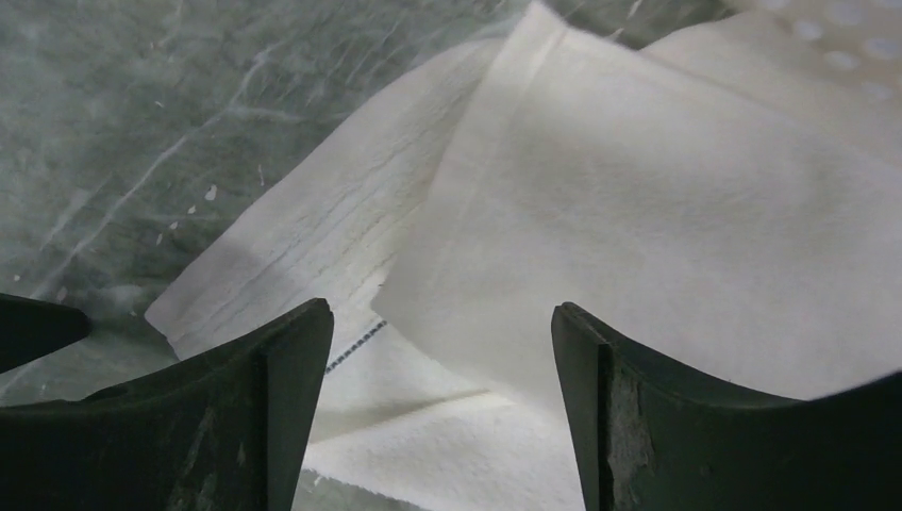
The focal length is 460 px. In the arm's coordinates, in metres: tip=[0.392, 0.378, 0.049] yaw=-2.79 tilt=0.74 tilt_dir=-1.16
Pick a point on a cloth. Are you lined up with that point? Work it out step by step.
Cloth: pixel (555, 122)
Spot straight below the gripper: (451, 287)
Error right in the image ~ 0.041 m
Error up in the image ~ 0.064 m
Image right, in the arm's axes = (cos(yaw), sin(yaw)) = (cos(-2.79), sin(-2.79)) = (-0.939, -0.344)
Image up, in the arm's axes = (-sin(yaw), cos(yaw)) = (0.344, -0.939)
Move = error right * image right + error up * image up = 0.041 * (-0.939, -0.344) + 0.064 * (0.344, -0.939) = (-0.016, -0.074) m
Target = tip + move = (0.392, 0.378) + (-0.016, -0.074) = (0.376, 0.304) m
Distance to move = sqrt((-0.016)**2 + (-0.074)**2) = 0.076 m
Lined up (within 0.02 m)? 0.076 >= 0.02, so no
